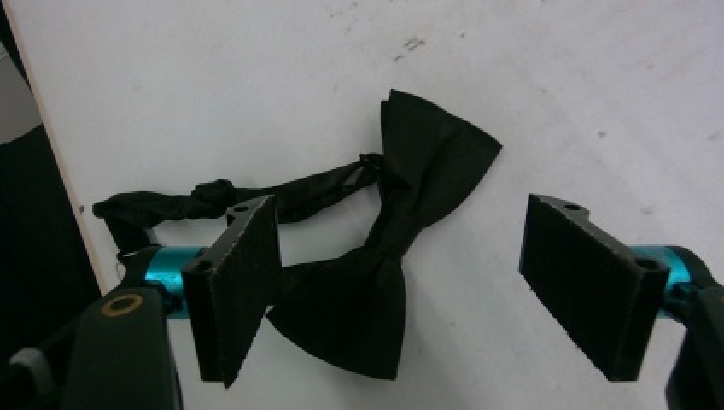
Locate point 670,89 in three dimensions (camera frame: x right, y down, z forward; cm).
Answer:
(11.9, -4.4, 14.2)

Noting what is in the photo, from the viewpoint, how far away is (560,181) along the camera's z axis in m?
0.138

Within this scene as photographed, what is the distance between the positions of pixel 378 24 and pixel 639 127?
0.114 meters

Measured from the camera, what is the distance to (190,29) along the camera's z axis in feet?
0.589

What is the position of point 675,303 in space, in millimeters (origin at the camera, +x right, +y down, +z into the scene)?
(57, 18, 67)

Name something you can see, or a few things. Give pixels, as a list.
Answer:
- bow tie [402, 221]

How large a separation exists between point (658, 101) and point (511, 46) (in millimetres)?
59

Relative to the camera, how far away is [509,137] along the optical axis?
0.145m

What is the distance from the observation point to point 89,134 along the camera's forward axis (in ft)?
0.562

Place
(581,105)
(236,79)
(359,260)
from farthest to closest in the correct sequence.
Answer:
(236,79)
(581,105)
(359,260)

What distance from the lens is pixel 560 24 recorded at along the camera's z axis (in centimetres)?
15.5

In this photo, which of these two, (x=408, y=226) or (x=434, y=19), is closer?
(x=408, y=226)

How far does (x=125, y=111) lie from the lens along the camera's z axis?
0.564 feet

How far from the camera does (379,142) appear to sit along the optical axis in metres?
0.152

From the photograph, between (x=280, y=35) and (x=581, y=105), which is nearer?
(x=581, y=105)

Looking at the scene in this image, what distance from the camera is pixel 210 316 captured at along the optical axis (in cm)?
6.4

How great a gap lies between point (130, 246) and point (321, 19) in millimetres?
129

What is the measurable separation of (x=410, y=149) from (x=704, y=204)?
0.345 feet
